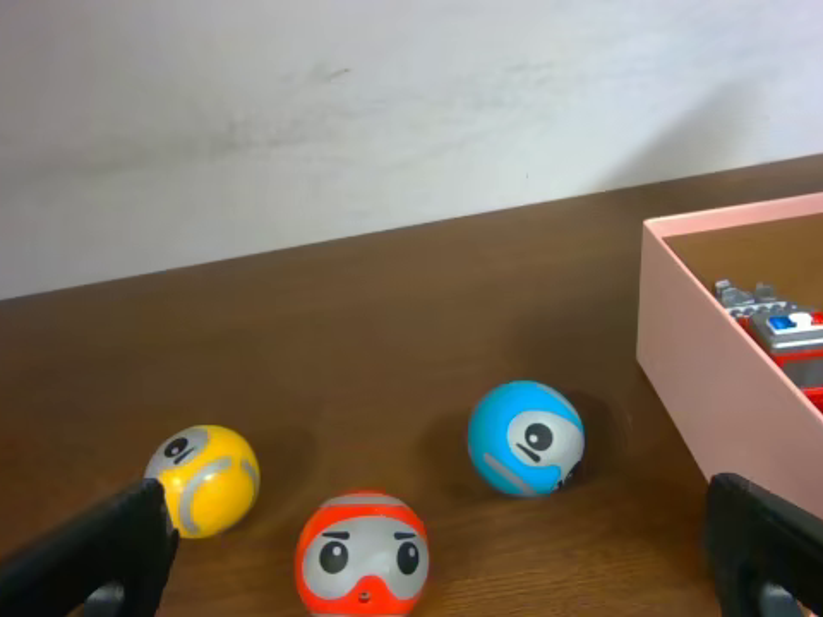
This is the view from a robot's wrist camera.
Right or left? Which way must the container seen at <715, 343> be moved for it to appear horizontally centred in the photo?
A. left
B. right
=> A. left
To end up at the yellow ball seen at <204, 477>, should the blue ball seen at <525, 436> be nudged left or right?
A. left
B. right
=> A. left
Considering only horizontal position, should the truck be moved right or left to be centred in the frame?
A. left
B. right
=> A. left
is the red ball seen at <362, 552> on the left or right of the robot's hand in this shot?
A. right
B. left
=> B. left
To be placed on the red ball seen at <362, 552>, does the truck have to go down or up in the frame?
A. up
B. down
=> B. down
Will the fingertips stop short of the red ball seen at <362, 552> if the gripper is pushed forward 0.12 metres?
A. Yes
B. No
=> B. No
